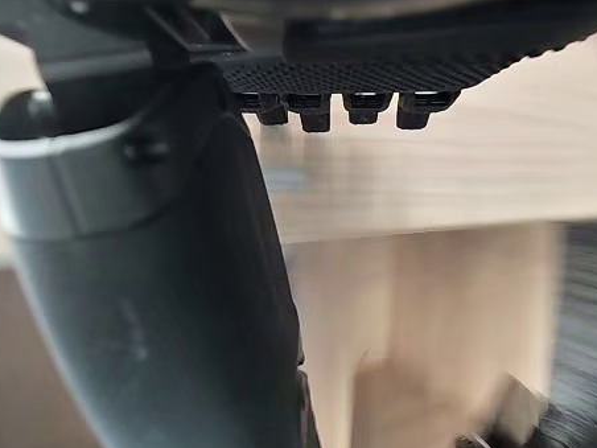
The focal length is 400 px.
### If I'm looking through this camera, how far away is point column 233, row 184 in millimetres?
about 64 millimetres

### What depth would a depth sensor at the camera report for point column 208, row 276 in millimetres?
about 63 millimetres

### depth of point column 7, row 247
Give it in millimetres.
about 155 millimetres

